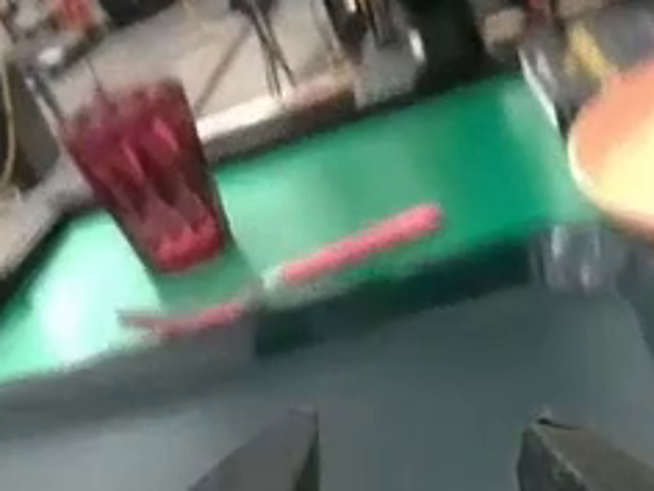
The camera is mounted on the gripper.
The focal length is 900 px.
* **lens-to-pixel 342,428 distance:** 33 centimeters.
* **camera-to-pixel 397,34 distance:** 69 centimeters.
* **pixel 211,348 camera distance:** 42 centimeters.
